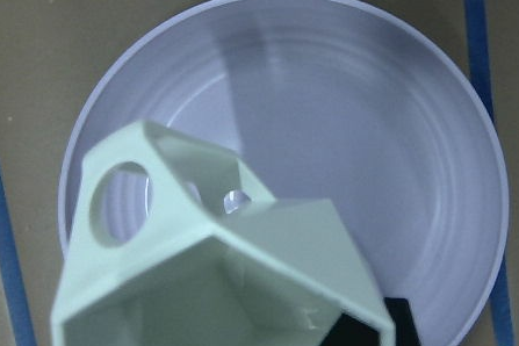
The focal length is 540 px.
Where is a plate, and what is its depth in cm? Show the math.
Pixel: (339, 103)
Edges: (93, 92), (506, 207)
Apparent size = √((506 − 93)² + (207 − 92)²) = 429 px
Real size ≈ 18.9 cm
Distance from the camera = focal length × real size / apparent size = 540 × 18.9 / 429 = 23.8 cm
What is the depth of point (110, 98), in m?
0.232
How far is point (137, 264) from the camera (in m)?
0.158
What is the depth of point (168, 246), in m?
0.158
